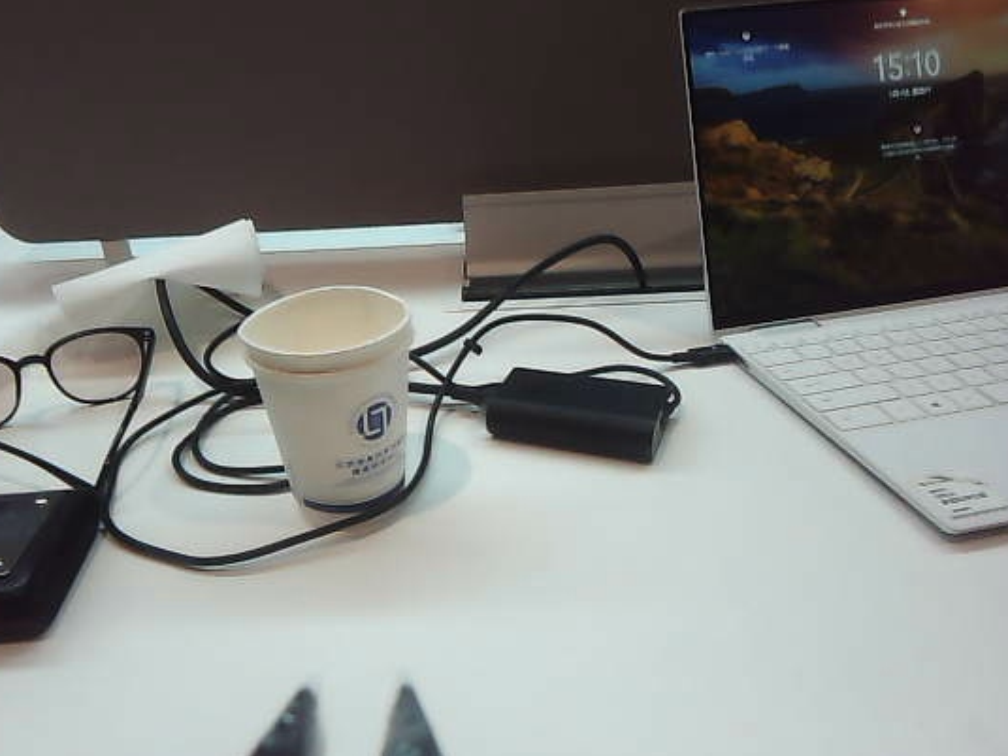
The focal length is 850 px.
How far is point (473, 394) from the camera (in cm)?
47.9
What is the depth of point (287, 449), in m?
0.384
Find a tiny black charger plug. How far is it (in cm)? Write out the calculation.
Position in the image: (590, 413)
Endpoints: (485, 397), (663, 425)
Size in pixels = √((663 − 485)² + (425 − 397)²) = 180 px
Physical size ≈ 9.4 cm
Depth = focal length × physical size / size in pixels = 850 × 9.4 / 180 = 44.4 cm
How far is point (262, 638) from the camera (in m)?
0.338
